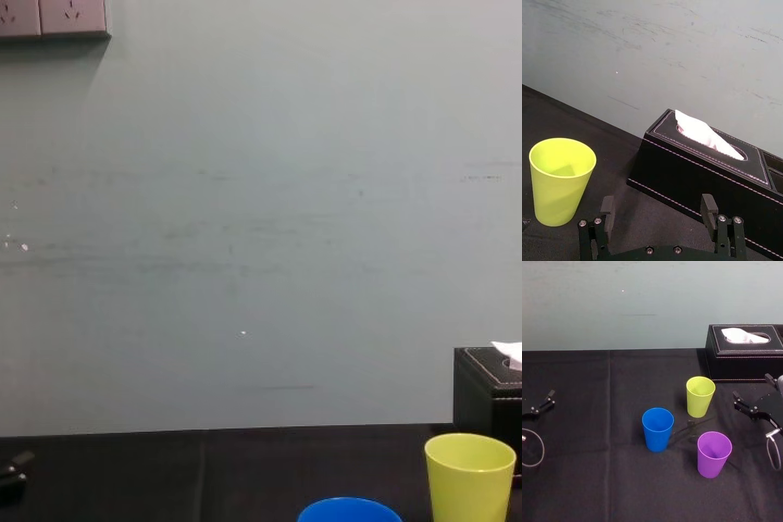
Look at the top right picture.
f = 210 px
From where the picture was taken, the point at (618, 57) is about 26.6 inches away.
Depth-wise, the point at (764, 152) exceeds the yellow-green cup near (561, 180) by 7.2 inches.
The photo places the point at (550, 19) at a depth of 27.7 inches.
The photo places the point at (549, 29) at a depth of 28.1 inches.
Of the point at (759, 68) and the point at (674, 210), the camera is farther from the point at (759, 68).
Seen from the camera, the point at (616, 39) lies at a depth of 26.0 inches.
